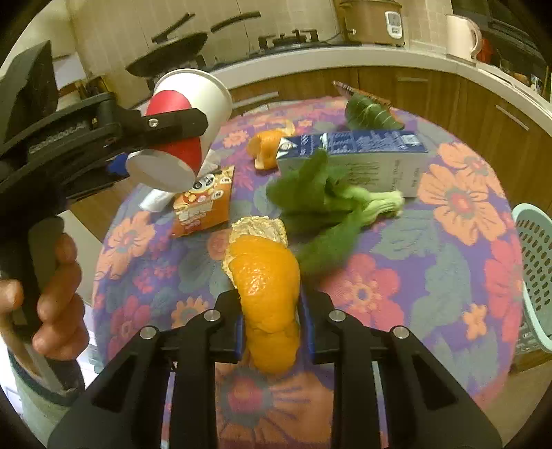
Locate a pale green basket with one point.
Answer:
(535, 269)

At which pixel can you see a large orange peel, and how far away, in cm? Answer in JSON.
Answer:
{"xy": [266, 276], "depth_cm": 9.2}

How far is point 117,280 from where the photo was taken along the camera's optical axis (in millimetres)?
201

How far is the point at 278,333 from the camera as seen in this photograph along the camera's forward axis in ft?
0.283

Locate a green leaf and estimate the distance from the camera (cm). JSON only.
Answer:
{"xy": [369, 114], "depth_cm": 19.5}

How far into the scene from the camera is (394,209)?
16.5 centimetres

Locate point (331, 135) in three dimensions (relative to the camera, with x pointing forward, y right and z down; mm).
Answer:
(176, 50, -80)

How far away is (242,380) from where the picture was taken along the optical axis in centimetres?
11.5

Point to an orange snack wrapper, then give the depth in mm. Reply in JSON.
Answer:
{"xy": [204, 203], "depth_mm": 231}

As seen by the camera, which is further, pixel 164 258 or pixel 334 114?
pixel 334 114

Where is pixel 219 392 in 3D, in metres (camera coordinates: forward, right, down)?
(0.111, -0.039, 0.118)

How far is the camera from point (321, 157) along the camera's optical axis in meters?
0.129

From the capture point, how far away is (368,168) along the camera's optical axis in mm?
160

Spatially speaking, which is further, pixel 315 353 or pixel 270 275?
pixel 270 275

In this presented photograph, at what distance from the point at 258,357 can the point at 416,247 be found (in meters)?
0.143

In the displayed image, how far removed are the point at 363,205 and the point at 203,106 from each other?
140mm

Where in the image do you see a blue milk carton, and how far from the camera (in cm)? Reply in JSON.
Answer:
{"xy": [362, 155], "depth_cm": 15.2}

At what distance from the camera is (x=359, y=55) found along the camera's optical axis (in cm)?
36.9

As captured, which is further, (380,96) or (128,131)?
(380,96)

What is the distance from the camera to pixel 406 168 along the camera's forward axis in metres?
0.150

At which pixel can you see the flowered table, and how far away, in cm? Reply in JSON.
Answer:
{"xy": [449, 276], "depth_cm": 12.0}

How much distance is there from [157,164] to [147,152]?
1.1cm

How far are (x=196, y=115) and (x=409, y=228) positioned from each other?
0.183 m
